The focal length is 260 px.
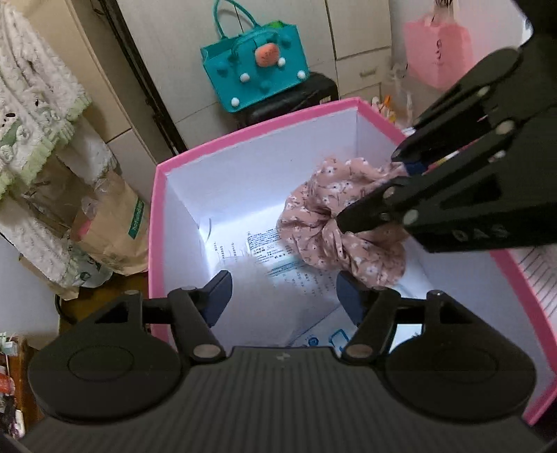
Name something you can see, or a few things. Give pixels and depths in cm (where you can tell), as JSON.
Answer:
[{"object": "pink-rimmed white cardboard box", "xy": [244, 133], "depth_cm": 21.8}, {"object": "white mesh puff", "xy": [258, 279]}]

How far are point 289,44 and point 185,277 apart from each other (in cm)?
70.6

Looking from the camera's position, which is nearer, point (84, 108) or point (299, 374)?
point (299, 374)

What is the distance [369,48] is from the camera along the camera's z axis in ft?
3.044

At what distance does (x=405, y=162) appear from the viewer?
12.2 cm

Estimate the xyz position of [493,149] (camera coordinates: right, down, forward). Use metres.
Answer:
(0.072, -0.022, 0.064)

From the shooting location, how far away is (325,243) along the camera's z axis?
16.1cm

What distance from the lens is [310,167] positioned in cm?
26.4

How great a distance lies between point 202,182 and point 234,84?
539mm

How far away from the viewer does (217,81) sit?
2.069 ft

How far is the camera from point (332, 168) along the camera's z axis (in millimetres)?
148

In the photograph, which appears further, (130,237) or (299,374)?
(130,237)

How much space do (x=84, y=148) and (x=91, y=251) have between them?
37.1 cm

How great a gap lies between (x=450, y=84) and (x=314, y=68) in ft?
1.743

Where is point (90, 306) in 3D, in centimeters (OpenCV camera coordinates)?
(-96.7, 46.7, 99.7)

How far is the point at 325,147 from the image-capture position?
9.88 inches

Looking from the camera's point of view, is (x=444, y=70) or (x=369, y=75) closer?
(x=444, y=70)

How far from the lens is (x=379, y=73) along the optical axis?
1042 millimetres
